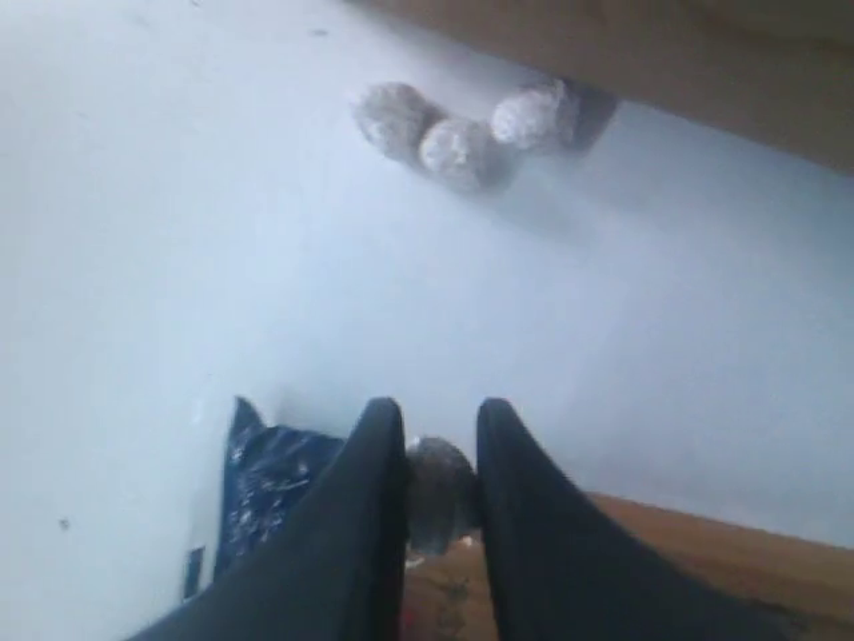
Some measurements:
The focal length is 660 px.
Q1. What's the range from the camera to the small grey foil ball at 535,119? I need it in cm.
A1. 15.2 cm from the camera.

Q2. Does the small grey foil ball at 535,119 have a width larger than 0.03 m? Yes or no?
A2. No

